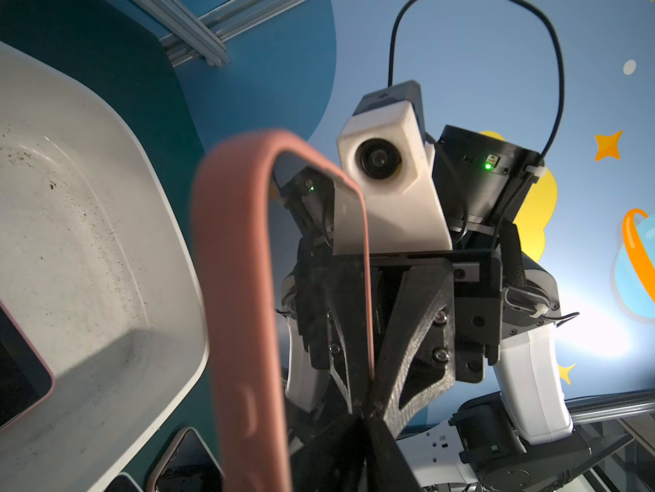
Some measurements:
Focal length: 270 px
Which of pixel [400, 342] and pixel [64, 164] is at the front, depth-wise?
pixel [400, 342]
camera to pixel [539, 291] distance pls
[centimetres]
about 22 cm
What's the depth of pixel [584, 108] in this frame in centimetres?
about 51 cm
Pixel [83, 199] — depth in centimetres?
about 29 cm
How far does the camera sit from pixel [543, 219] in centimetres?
about 56 cm
